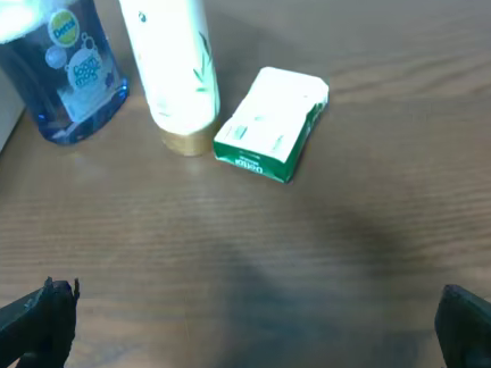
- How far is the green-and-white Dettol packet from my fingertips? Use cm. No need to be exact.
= 16
